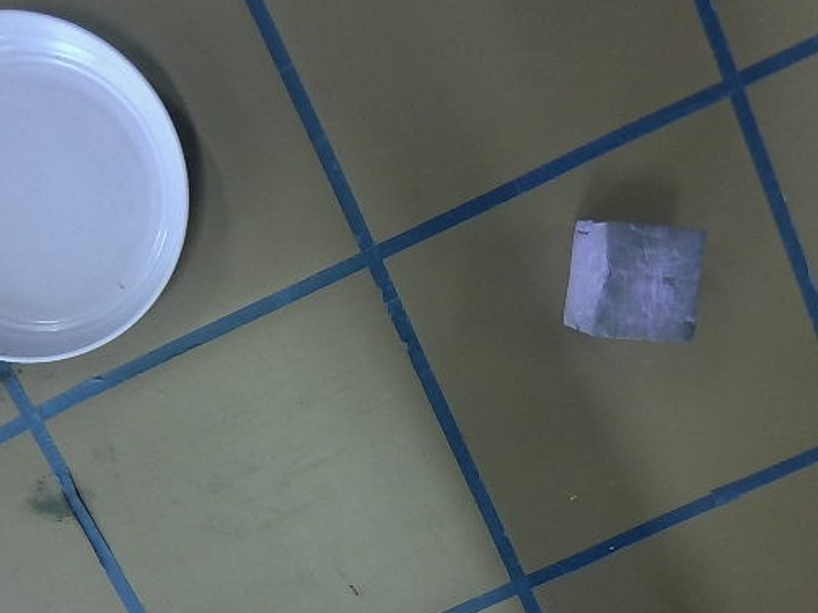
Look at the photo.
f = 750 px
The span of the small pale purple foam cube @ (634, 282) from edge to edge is 2.9 inches.
